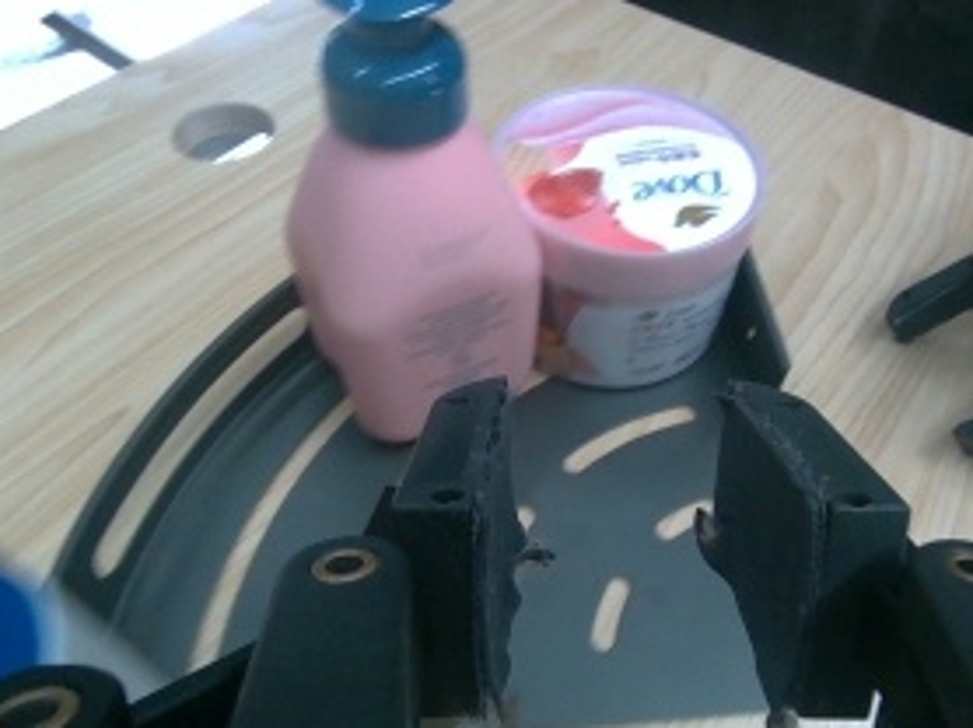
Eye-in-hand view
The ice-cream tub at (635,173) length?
0.110 m
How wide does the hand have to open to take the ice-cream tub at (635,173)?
0.074 m
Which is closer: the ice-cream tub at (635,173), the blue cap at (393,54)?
the blue cap
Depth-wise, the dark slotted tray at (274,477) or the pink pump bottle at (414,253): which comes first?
the pink pump bottle
